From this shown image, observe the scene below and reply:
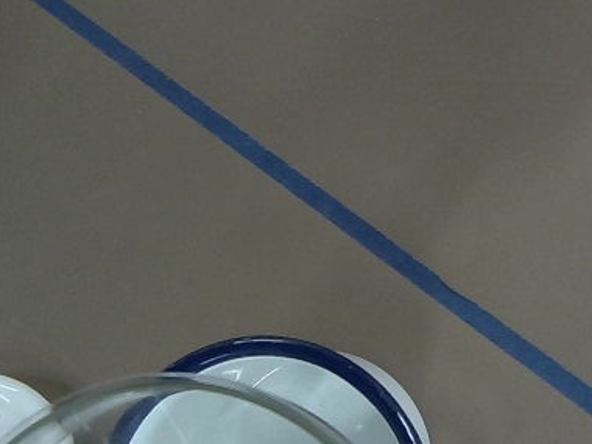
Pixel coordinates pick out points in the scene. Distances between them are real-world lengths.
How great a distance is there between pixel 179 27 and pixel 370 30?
95mm

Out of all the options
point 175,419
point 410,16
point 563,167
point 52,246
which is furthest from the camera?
point 52,246

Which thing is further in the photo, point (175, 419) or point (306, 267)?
point (306, 267)

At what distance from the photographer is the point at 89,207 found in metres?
0.365

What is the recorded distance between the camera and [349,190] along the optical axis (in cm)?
33.6

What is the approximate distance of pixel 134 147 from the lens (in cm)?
36.5

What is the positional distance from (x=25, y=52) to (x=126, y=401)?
227 mm

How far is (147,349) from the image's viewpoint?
34.7 cm

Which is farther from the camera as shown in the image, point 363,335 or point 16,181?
point 16,181

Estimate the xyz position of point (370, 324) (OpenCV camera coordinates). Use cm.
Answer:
(3.3, 4.6, 32.3)

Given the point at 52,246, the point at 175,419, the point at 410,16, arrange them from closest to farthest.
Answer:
the point at 175,419 → the point at 410,16 → the point at 52,246

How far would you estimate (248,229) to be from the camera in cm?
34.4

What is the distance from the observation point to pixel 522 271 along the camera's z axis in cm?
31.1

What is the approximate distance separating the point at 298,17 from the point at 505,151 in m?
0.120

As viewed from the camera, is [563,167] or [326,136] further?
[326,136]

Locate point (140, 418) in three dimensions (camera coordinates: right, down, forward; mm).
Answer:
(-48, 61, 230)

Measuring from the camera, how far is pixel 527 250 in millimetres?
312

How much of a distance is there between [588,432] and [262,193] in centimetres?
18.0

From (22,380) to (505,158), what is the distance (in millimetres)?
251

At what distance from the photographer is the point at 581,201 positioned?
0.309m

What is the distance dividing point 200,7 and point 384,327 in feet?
0.601

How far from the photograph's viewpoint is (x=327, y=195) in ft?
1.108

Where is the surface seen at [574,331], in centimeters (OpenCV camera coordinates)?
(12.0, 4.7, 30.1)
